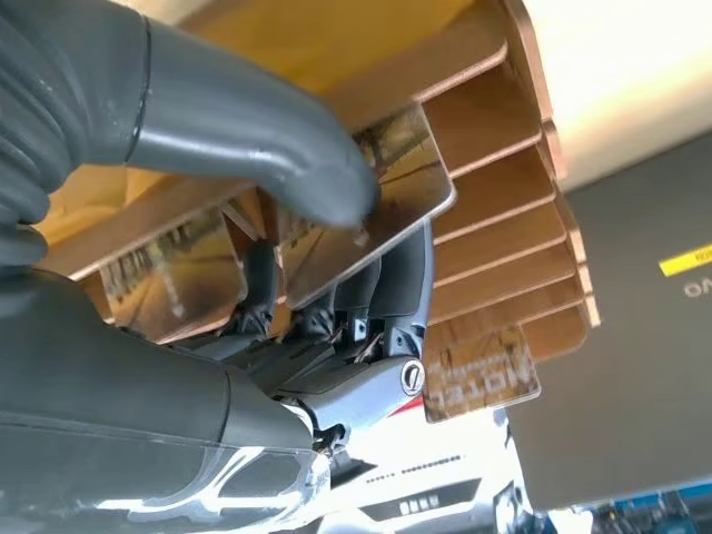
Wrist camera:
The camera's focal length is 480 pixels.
**The spot at pixel 396,71 is how far from the camera?**
14.1 cm

**Checking: how far is the spot at pixel 559,273 from the spot at pixel 332,23?**
13.5 cm

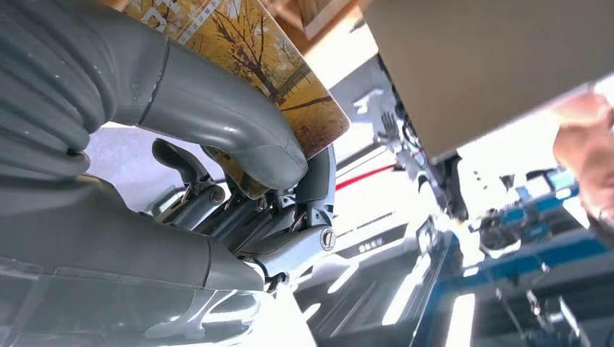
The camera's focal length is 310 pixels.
**The spot at pixel 558,22 is how far from the camera?**
25.4 cm

**Checking: how far is the spot at pixel 485,35 from the spot at pixel 471,178?**
187.6 cm

